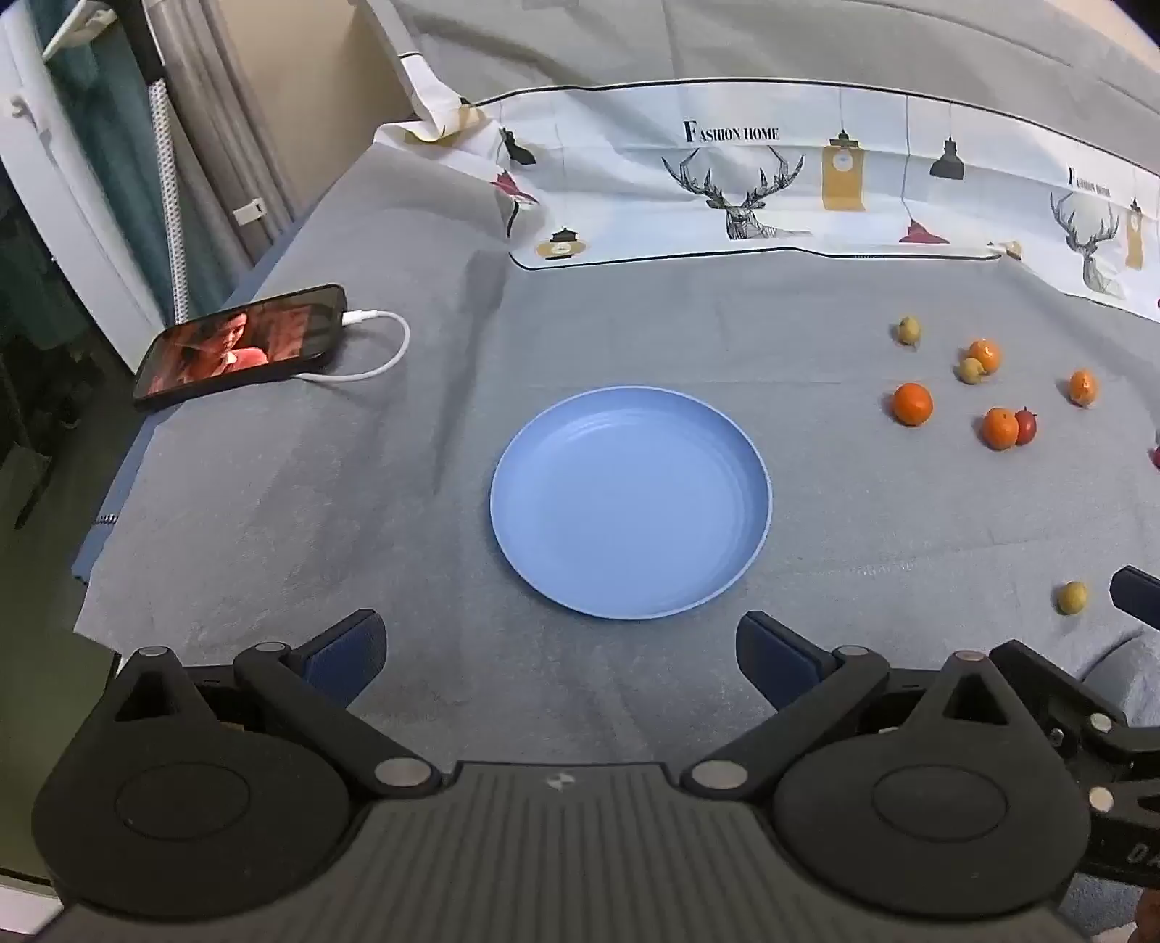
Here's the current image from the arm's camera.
If the robot picked up the blue plate at <634, 502>, which horizontal direction would it need to carry it to reach the phone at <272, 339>?
A: left
B: right
A
Image question: is the phone up or down from the blue plate at <634, 502>?
A: down
B: up
B
Is the blue plate at <634, 502> wider than 90 millimetres across?
A: Yes
B: No
A
Does the yellow-green fruit at <972, 371> need moving right or left to be centred horizontally in the frame?
A: right
B: left
B
For the red fruit at <1024, 417> to end up at the blue plate at <634, 502>, does it shift right or left?
A: left
B: right
A
